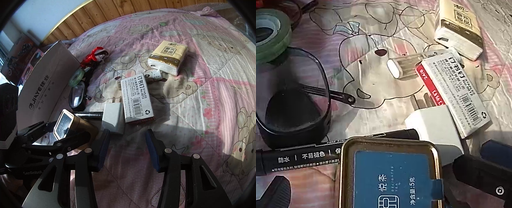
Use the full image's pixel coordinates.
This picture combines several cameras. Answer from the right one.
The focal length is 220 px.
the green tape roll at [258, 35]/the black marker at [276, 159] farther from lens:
The green tape roll
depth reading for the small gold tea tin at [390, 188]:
8.8 cm
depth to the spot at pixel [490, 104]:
20.9 cm
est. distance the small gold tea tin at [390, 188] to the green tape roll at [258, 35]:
13.2 cm
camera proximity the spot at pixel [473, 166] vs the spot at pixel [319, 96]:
The spot at pixel [473, 166]
